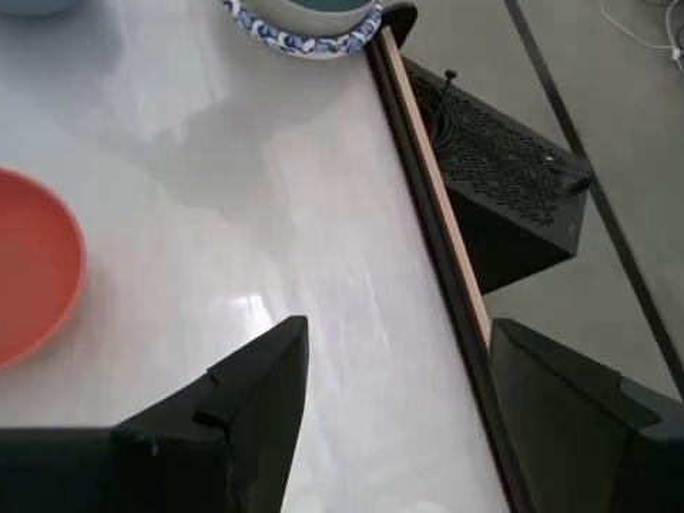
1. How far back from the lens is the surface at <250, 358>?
3.2 inches
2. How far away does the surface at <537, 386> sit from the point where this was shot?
3.2 inches
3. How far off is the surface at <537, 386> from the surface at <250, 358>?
2.0 inches
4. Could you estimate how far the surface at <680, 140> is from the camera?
80.1 inches
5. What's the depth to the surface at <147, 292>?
15.7 inches
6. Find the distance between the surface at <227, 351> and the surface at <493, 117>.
30.3 inches
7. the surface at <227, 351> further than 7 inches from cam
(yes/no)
yes
